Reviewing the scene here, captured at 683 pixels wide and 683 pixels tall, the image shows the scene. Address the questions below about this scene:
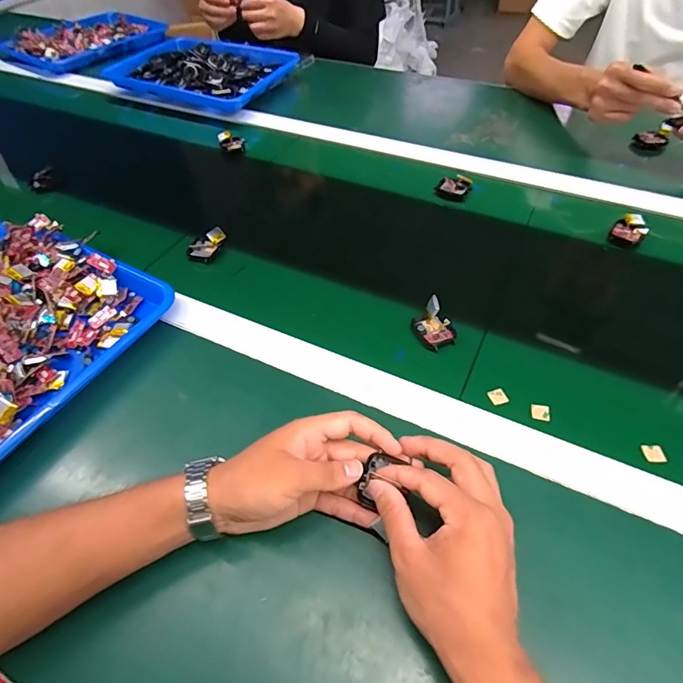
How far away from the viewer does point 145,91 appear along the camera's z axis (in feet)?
2.711

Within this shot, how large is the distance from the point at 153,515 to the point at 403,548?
0.173 meters

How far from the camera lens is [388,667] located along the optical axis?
296 millimetres

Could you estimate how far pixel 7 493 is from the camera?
0.387 meters

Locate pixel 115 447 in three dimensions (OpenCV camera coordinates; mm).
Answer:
(-206, 97, 404)

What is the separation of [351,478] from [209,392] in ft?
0.598

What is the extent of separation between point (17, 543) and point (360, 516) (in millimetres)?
232

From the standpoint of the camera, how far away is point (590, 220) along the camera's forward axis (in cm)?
72.1

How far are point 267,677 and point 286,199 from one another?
49.16 inches

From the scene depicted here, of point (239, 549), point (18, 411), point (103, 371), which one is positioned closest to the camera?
point (239, 549)

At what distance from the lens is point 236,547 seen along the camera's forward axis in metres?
0.342

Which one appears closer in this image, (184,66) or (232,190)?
(184,66)

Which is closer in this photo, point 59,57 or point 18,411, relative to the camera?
point 18,411

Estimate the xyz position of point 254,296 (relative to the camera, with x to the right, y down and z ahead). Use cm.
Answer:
(-11.1, -5.7, 56.3)

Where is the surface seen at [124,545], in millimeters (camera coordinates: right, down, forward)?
(-147, 138, 300)

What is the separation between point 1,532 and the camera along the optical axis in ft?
0.989

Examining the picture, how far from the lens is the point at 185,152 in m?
1.211

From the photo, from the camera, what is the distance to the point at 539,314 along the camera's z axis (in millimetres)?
1025

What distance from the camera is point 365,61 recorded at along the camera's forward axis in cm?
104.2

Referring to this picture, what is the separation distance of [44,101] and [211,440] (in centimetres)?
109.2

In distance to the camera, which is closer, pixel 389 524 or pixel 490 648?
pixel 490 648

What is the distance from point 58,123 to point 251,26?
0.629 m

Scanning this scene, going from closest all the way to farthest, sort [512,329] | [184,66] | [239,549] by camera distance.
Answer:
[239,549] → [184,66] → [512,329]
